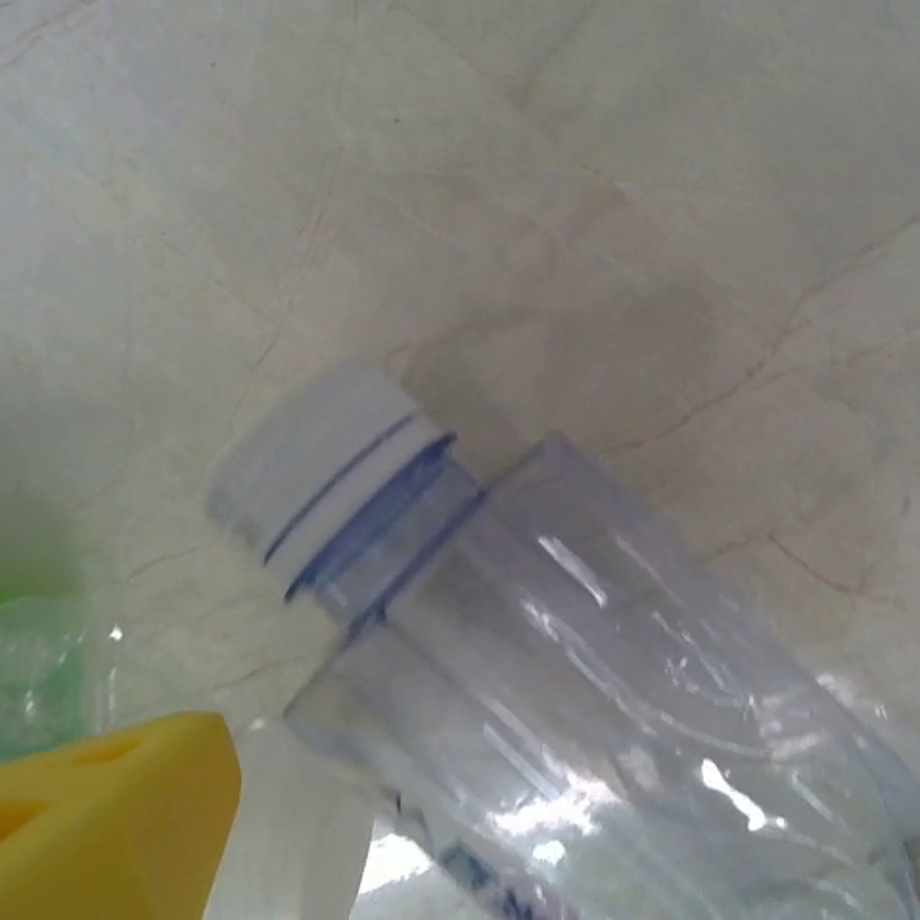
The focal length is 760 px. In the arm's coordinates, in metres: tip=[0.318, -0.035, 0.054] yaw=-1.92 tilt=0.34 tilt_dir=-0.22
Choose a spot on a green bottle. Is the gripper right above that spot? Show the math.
Green bottle: at (12, 671)
Where the gripper would land: (589, 627)
Gap right in the image ≈ -0.114 m
Gap up in the image ≈ -0.012 m
Image right, in the arm's axes = (cos(yaw), sin(yaw)) = (cos(-1.92), sin(-1.92)) = (-0.342, -0.940)
Image up, in the arm's axes = (-sin(yaw), cos(yaw)) = (0.940, -0.342)
Move = gap right × image right + gap up × image up = -0.114 × (-0.342, -0.940) + (-0.012) × (0.940, -0.342) = (0.028, 0.111) m
Target = tip + move = (0.318, -0.035) + (0.028, 0.111) = (0.346, 0.076) m
Distance to move = √(0.028² + 0.111²) = 0.114 m
Lined up (within 0.02 m)? 0.114 ≥ 0.02, so no
